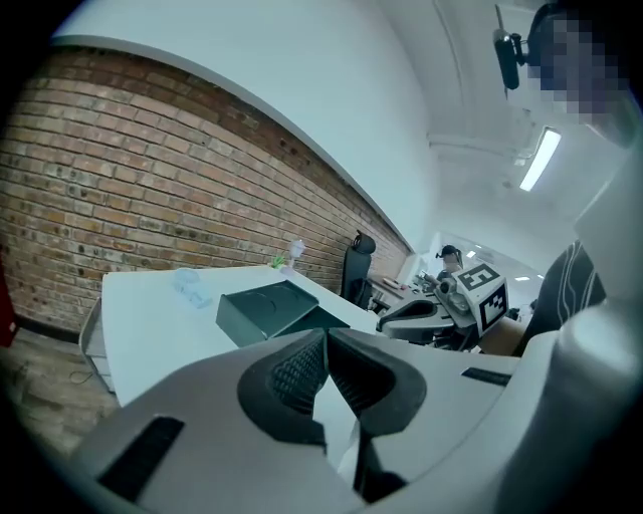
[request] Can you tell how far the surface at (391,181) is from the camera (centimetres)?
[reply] 122.2 cm
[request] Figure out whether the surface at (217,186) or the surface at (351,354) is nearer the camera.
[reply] the surface at (351,354)
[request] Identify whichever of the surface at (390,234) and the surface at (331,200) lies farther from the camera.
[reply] the surface at (390,234)
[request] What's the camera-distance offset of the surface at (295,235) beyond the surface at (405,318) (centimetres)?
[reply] 77.7 cm
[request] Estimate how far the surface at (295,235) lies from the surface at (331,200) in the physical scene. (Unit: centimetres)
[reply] 36.1 cm
